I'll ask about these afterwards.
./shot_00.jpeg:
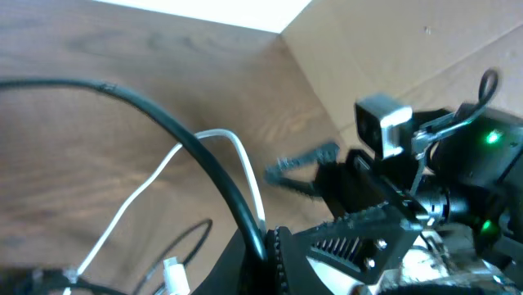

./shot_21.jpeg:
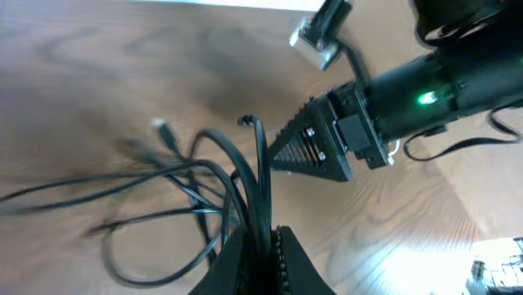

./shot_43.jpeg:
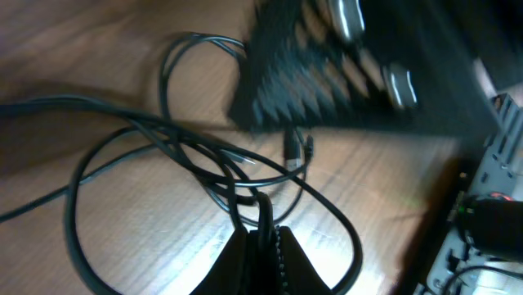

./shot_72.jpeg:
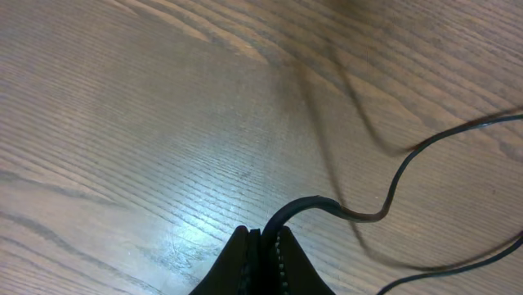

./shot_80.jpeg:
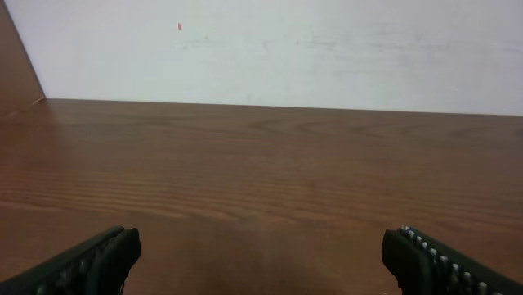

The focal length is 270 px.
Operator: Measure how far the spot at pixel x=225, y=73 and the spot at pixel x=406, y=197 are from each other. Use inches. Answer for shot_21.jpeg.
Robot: 19.9 inches.
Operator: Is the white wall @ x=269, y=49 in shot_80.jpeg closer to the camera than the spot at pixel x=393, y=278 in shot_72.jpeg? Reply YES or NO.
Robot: NO.
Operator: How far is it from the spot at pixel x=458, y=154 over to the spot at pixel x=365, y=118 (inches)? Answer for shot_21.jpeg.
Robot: 28.8 inches.
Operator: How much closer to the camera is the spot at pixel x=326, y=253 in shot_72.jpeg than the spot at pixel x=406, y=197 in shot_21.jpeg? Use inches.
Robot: 14.2 inches.
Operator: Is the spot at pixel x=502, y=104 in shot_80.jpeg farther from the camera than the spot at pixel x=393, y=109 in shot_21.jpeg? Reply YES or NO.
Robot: YES.
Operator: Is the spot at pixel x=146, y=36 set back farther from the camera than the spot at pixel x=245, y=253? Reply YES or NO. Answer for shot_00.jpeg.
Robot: YES.
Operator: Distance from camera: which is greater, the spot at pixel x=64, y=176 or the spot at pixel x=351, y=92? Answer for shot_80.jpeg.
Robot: The spot at pixel x=351, y=92.
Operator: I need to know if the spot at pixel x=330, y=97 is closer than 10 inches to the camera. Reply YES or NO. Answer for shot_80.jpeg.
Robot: NO.
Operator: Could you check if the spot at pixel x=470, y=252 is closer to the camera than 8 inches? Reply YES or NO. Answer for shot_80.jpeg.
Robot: NO.
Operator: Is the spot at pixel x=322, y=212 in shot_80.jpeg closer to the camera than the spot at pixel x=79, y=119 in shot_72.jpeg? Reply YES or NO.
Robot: NO.
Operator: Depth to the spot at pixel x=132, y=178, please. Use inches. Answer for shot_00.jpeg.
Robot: 14.6 inches.
